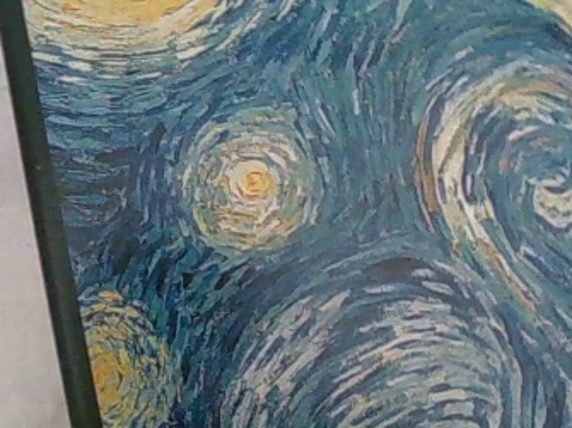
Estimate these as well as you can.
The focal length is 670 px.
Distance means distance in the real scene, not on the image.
Straight-line distance, the point at (463, 345) to the point at (371, 319)? Use a full sentence.
Answer: The segment joining the point at (463, 345) and the point at (371, 319) has a length of 14 millimetres.
Straight-line distance, the point at (328, 50) to the point at (60, 280)? Use a full sentence.
Answer: The segment joining the point at (328, 50) and the point at (60, 280) has a length of 51 millimetres.
Straight-line distance, the point at (82, 198) to the point at (391, 370)? Use a full sentence.
Answer: The segment joining the point at (82, 198) and the point at (391, 370) has a length of 49 millimetres.
what is distance of the point at (540, 193) to the camera
Use a full sentence.
Answer: The distance between the lens and the point at (540, 193) is 104 millimetres.
How far does the camera sit from the point at (60, 280)? Use a full sentence.
Answer: The distance from the camera to the point at (60, 280) is 90 millimetres.
Can you tell how far the point at (391, 370) is from the camera? Use a full sentence.
Answer: The estimated depth of the point at (391, 370) from the camera is 95 millimetres.
Quick one: depth of the point at (463, 345)? Use a full sentence.
Answer: Along the camera's viewing axis, the point at (463, 345) is 97 millimetres out.
The point at (328, 50) closer than 200 millimetres to the lens? Answer yes or no.
Answer: yes
